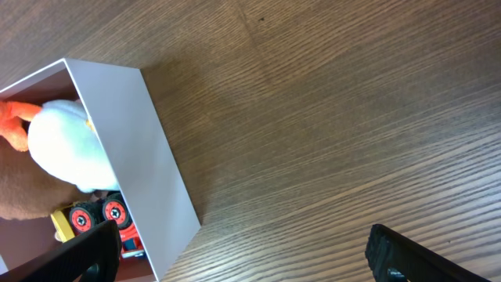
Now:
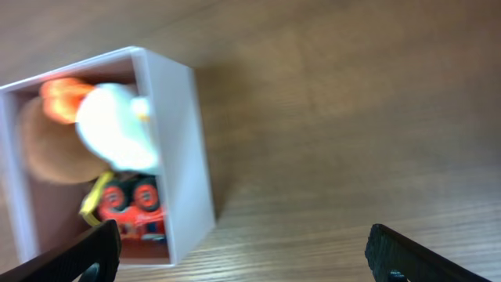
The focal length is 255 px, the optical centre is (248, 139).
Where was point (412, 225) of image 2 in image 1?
[393, 180]
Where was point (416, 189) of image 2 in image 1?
[390, 143]
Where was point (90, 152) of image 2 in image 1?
[53, 178]
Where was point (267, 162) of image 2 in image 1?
[236, 147]
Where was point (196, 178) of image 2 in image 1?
[165, 180]
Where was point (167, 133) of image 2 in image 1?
[117, 141]
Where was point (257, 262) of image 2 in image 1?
[249, 249]
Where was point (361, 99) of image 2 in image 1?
[316, 61]
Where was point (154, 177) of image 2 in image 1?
[119, 192]
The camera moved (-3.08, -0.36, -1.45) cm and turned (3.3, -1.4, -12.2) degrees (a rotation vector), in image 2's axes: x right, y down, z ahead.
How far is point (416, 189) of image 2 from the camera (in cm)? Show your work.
Same point in image 1: (390, 143)
Lens distortion: small
With the camera's turn undone = (390, 143) rotated by (-3.3, 1.4, 12.2) degrees = (393, 189)
Disparity in x = 393 - 416 = -23 px
Pixels from centre = 393 - 248 = 145 px
Depth = (focal length * move right - pixels from centre * move ahead) / disparity = (255 * (-3.08) - 145 * (-1.45)) / (-23) = (-785.4 - (-210.25)) / (-23) = -575.15 / (-23) = 25.0 cm
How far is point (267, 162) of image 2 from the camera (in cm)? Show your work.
Same point in image 1: (236, 147)
Lens distortion: small
With the camera's turn undone = (236, 147) rotated by (-3.3, 1.4, 12.2) degrees = (239, 160)
Disparity in x = 239 - 267 = -28 px
Pixels from centre = 239 - 248 = -9 px
Depth = (focal length * move right - pixels from centre * move ahead) / disparity = (255 * (-3.08) - (-9) * (-1.45)) / (-28) = (-785.4 - 13.05) / (-28) = -798.45 / (-28) = 28.5 cm
